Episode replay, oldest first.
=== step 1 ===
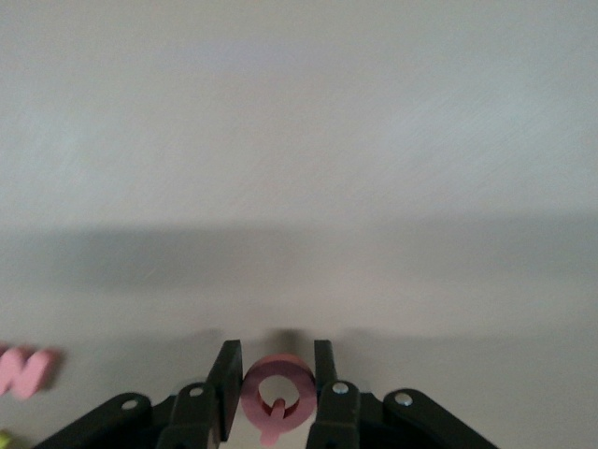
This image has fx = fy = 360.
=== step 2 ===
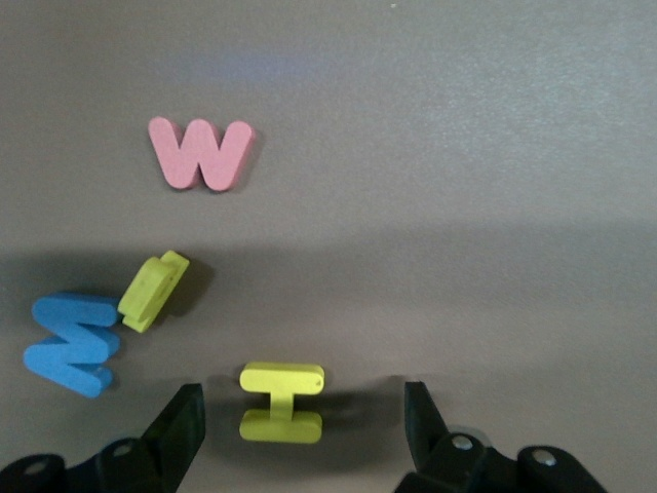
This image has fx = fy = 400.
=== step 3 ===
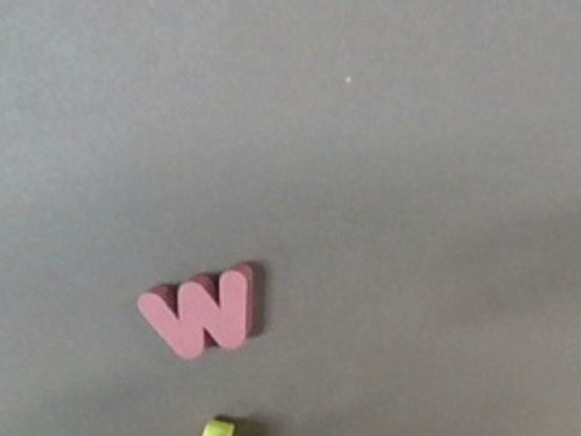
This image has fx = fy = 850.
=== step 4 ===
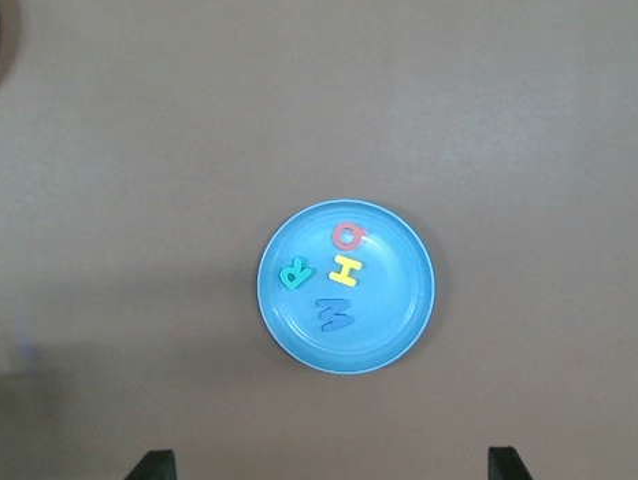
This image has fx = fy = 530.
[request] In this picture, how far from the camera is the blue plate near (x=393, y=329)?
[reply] I'd estimate 0.601 metres.
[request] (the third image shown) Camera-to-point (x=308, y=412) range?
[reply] 0.275 metres, roughly.
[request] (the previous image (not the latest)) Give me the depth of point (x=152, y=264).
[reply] 0.271 metres, roughly.
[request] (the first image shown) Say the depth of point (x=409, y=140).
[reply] Its depth is about 0.171 metres.
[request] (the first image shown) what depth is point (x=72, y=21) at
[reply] It's roughly 0.172 metres from the lens.
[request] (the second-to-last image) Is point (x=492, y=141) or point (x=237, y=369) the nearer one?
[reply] Point (x=492, y=141), I think.
